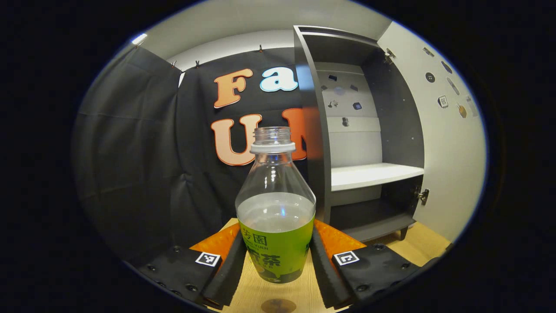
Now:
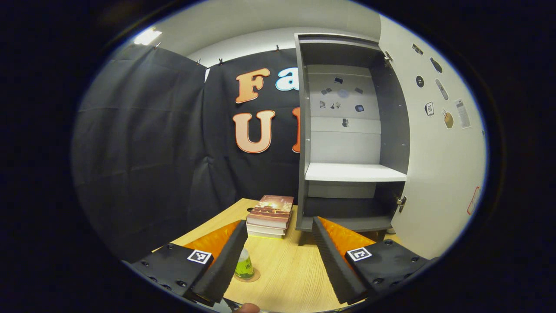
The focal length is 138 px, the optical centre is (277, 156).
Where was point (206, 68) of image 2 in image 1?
[181, 71]
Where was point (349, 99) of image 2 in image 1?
[346, 97]
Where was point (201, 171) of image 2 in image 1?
[179, 190]
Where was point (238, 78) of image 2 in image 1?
[216, 80]
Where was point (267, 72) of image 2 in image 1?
[250, 72]
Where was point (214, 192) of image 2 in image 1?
[198, 214]
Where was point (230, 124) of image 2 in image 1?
[209, 132]
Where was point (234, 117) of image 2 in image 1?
[213, 125]
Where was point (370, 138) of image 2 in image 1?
[372, 136]
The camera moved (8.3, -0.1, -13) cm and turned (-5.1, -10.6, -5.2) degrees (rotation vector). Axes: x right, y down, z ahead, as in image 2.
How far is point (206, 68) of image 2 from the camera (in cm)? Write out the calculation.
Same point in image 1: (181, 71)
Lens distortion: too large to triangulate
Depth ≈ 93.0 cm
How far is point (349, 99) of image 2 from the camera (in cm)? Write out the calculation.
Same point in image 1: (346, 97)
Lens distortion: too large to triangulate
Depth ≈ 58.1 cm
